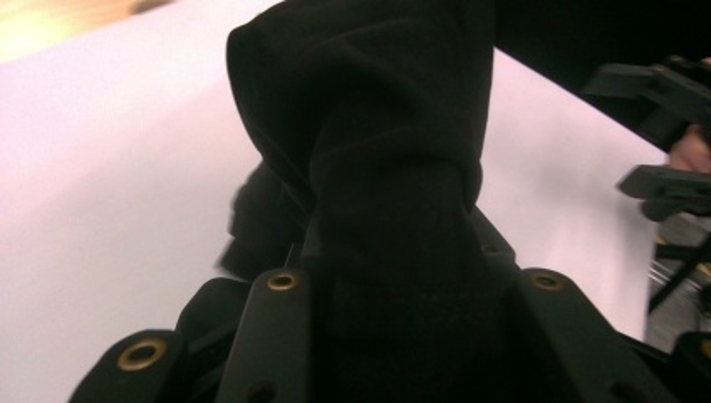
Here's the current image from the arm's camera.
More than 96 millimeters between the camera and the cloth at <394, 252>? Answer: no
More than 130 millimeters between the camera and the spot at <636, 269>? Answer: yes
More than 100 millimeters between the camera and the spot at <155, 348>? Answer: no
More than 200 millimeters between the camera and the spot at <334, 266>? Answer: no
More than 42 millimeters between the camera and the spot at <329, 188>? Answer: yes
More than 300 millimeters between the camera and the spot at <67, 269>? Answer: no
